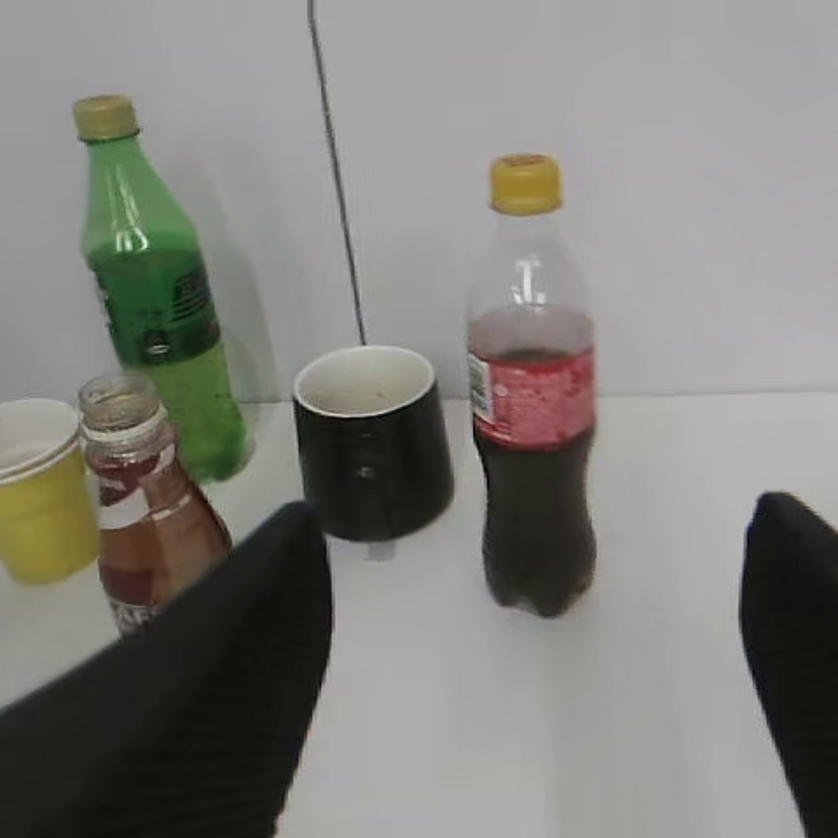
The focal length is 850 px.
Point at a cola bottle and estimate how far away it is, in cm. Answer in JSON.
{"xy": [531, 332], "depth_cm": 35.8}
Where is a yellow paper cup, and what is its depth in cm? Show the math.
Location: (42, 528)
Edge pixels: (19, 400), (51, 581)
Apparent size = √((51 − 19)² + (581 − 400)²) = 184 px
True size ≈ 10.1 cm
Distance = focal length × true size ÷ apparent size = 850 × 10.1 ÷ 184 = 46.7 cm
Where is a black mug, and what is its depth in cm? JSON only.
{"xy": [372, 437], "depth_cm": 45.5}
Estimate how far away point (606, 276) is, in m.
0.606
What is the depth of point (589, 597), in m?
0.435
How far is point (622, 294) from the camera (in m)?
0.612
